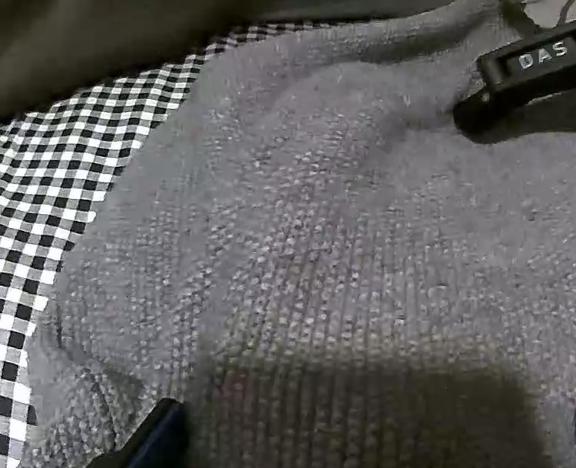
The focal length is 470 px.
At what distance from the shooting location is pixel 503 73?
0.557 ft

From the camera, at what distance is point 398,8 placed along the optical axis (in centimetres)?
42.0

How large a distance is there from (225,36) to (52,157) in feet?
0.607

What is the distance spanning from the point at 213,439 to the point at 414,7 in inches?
17.47

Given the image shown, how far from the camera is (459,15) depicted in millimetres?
215

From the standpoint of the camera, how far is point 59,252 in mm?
240

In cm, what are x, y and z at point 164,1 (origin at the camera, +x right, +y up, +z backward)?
(-10.8, 19.0, -34.5)

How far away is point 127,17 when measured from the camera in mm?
335

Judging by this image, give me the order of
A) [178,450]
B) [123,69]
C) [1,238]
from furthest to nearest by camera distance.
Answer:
[123,69]
[1,238]
[178,450]

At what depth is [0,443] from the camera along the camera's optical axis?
167 mm

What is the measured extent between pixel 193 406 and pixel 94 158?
0.234m

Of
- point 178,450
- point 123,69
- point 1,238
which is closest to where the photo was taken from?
point 178,450

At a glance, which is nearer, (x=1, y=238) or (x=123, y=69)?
(x=1, y=238)

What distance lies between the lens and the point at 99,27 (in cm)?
32.9

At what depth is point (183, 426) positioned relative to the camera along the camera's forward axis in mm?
104

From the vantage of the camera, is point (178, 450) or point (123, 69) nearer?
point (178, 450)

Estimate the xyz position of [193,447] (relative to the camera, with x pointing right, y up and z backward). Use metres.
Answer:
(-0.024, -0.049, -0.102)

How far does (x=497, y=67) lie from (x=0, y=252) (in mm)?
272

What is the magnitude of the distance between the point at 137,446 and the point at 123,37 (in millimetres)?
332

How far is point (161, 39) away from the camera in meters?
0.348

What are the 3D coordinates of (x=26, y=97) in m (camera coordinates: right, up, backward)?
(-0.207, 0.108, -0.314)

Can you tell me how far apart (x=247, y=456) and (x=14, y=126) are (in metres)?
0.334
